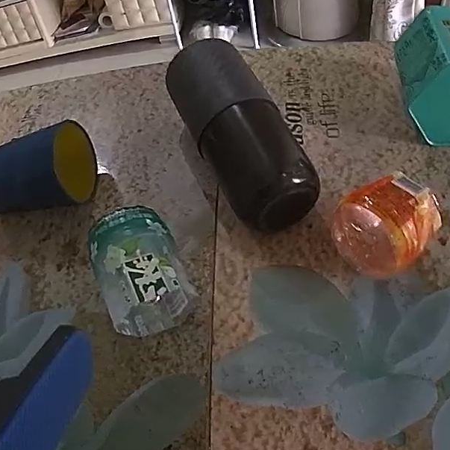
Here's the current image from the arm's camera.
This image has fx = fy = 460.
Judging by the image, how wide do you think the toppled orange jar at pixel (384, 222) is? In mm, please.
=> 64 millimetres
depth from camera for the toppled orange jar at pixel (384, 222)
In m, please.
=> 0.290 metres
